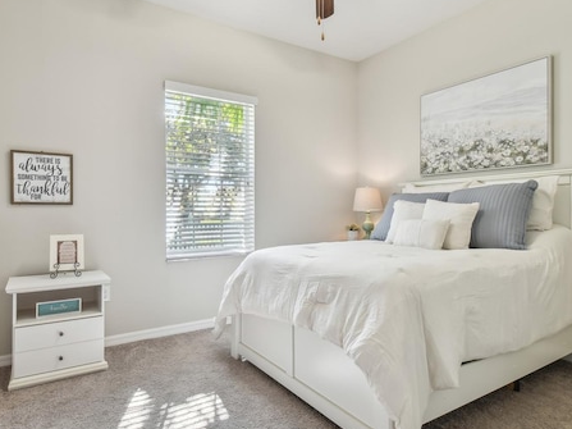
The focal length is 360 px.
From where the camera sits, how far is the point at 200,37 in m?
3.07

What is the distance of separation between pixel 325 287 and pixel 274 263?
47cm

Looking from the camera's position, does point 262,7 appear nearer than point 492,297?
No

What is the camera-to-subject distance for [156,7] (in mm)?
2842

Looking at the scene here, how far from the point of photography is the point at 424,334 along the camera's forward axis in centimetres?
148

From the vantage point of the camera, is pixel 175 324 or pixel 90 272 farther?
pixel 175 324

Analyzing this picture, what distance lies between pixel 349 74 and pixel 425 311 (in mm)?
3307

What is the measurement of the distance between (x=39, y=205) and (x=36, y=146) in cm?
40

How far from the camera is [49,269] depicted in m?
2.39

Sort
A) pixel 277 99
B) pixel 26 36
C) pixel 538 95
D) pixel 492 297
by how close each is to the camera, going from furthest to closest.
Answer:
pixel 277 99 → pixel 538 95 → pixel 26 36 → pixel 492 297

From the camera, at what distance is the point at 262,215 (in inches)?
136

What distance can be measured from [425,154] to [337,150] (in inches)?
36.5

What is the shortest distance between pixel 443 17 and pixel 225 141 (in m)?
2.19

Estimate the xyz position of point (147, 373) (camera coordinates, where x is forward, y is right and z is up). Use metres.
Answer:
(2.23, -0.87, -0.99)

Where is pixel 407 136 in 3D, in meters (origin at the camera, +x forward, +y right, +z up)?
(3.70, 1.19, 0.78)

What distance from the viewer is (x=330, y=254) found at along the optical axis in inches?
85.4

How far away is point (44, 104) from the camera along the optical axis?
237 centimetres

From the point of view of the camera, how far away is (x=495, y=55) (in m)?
3.01

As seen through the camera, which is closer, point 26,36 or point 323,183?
point 26,36

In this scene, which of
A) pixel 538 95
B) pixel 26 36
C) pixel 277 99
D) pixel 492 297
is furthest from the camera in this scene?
pixel 277 99

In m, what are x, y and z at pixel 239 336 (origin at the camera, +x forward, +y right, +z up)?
(2.46, -0.32, -0.82)

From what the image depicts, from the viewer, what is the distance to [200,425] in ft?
5.57

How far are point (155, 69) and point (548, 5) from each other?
2939 millimetres
